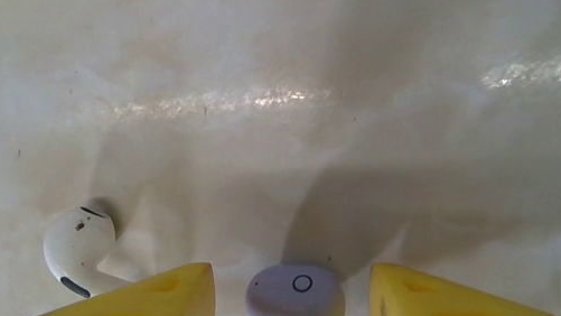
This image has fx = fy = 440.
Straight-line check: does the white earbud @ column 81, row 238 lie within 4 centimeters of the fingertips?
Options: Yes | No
No
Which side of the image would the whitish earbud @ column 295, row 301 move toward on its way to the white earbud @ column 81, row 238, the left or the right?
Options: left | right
left
